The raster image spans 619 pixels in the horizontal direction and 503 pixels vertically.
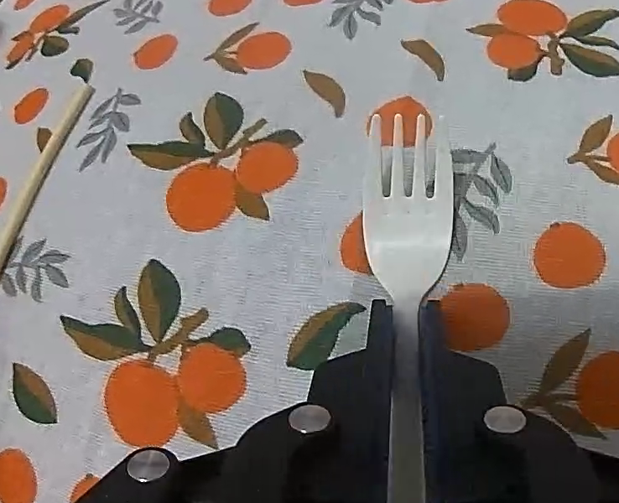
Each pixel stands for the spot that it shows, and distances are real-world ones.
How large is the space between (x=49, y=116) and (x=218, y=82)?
0.273 feet

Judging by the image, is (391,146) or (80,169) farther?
(80,169)

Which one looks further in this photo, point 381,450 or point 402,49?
point 402,49

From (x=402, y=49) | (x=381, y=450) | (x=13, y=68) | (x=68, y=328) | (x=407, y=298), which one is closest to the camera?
(x=381, y=450)

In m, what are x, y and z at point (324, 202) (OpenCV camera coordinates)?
(0.004, -0.015, 0.154)

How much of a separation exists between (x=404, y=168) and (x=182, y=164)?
0.08 meters

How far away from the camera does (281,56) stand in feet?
0.61

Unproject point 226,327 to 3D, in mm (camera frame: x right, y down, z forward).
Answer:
(-24, 21, 144)

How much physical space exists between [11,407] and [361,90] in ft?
0.53

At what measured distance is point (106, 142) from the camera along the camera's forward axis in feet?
0.61

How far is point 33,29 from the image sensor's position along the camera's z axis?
0.24 meters

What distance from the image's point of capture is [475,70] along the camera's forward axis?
6.48 inches

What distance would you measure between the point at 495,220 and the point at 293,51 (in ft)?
0.33

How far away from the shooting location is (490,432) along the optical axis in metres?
0.08

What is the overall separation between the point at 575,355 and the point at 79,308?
0.487 feet

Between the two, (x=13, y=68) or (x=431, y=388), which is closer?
(x=431, y=388)

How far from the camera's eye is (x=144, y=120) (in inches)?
7.37

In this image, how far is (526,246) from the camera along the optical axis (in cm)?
13.4

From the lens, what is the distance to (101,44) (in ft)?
0.71

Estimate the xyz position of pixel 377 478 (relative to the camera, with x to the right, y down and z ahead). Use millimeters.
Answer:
(9, 35, 74)

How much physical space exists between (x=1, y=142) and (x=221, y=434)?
0.17 meters

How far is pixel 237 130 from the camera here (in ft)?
0.57

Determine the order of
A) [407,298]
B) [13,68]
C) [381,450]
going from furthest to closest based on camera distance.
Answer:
[13,68], [407,298], [381,450]
